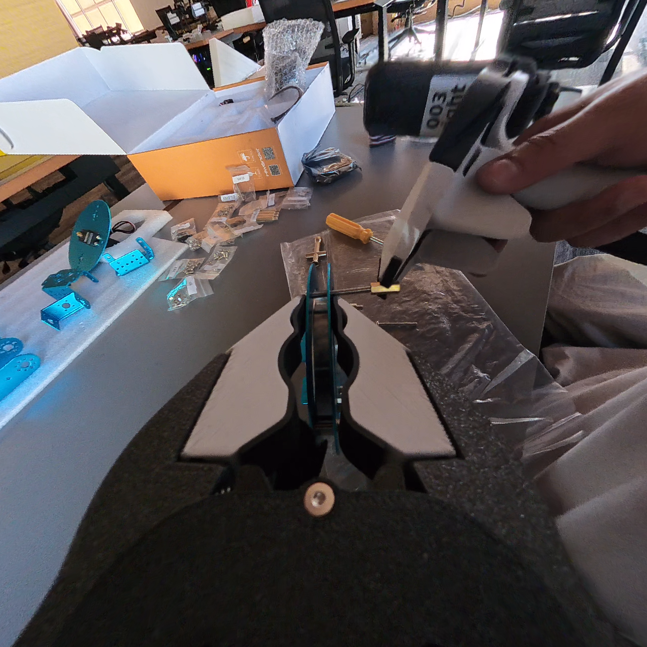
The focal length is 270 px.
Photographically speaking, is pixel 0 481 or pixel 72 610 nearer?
pixel 72 610

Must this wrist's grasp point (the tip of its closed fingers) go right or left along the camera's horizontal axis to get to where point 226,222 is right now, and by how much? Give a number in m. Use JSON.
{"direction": "left", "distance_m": 0.143}

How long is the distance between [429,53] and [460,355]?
4413mm

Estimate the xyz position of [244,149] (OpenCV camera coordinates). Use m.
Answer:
(-0.119, -0.263, 0.410)

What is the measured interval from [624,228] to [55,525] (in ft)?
1.415

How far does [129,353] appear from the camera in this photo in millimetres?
305

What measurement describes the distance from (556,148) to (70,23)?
842.6 centimetres

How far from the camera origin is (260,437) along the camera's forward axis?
0.066 metres

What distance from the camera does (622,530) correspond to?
0.131 meters

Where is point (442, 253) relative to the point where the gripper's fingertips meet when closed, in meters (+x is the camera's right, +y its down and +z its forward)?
(0.073, -0.028, 0.013)

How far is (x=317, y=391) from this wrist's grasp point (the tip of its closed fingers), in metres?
0.054

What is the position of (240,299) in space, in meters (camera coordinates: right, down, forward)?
(-0.098, -0.028, 0.319)

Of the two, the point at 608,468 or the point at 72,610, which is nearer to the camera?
the point at 72,610

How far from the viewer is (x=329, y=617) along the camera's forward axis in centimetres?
3.9

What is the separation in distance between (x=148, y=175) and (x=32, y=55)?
2.903 feet

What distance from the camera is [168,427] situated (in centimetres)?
6.9

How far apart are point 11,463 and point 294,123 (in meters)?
0.542

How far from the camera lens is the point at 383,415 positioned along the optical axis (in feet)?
0.237

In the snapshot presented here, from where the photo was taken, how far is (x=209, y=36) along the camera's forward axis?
2520 millimetres

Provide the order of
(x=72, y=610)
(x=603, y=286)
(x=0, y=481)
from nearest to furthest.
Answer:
(x=72, y=610)
(x=0, y=481)
(x=603, y=286)

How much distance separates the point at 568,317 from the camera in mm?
321

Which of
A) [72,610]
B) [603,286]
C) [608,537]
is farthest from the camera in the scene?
[603,286]

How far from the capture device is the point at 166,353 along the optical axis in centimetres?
29.2

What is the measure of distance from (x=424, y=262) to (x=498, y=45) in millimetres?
2355

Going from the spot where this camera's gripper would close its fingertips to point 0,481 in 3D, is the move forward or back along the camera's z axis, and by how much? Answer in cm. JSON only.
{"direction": "forward", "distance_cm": 9.1}

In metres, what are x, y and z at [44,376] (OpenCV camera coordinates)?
(-0.314, 0.060, 0.305)

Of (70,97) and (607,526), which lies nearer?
(607,526)
